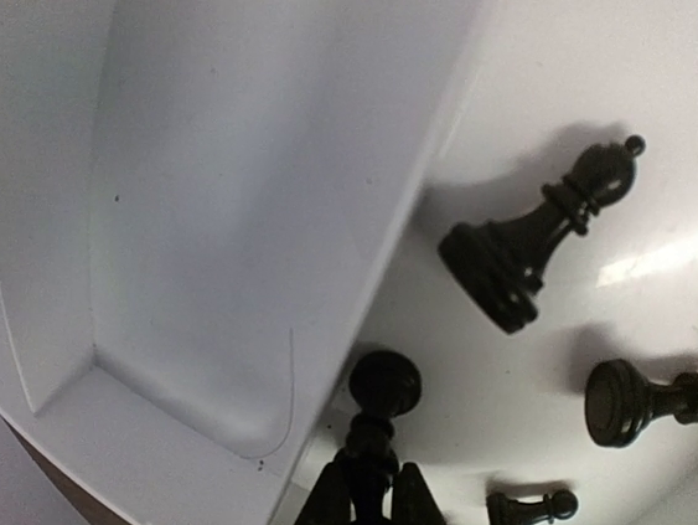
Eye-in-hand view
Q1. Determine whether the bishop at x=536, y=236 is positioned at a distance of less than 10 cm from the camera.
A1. Yes.

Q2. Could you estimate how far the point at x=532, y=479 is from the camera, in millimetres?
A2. 91 mm.

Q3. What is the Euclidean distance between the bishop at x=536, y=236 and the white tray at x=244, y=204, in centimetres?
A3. 5.6 cm.

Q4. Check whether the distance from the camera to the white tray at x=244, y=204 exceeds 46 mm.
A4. Yes.

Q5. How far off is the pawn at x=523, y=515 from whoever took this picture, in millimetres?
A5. 87 mm.

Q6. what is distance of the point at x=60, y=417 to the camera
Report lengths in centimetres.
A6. 10.4 cm.

